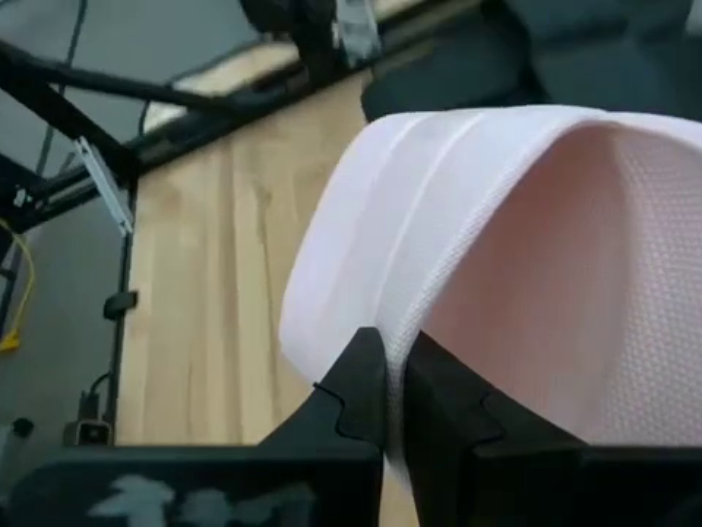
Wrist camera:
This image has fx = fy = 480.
What's the z-distance of the point at x=433, y=379 from the camera (mm)? Leave out the unit.
Answer:
77
What depth does the camera see the point at x=117, y=429 at (mm)? Leave out the unit.
Answer:
585
Which of the point at x=173, y=227 and the point at x=268, y=375 is at the front, depth-wise?
Answer:
point at x=268, y=375
I need to know which is nearer the camera, the point at x=148, y=193 or the point at x=631, y=81.
Answer:
point at x=631, y=81
How far is the point at x=173, y=227 from the point at x=631, y=81 (mm)? Leave out the unit.
Answer:
621
what depth is the point at x=664, y=409 at
(in mm) Leave out the unit.
Answer:
132
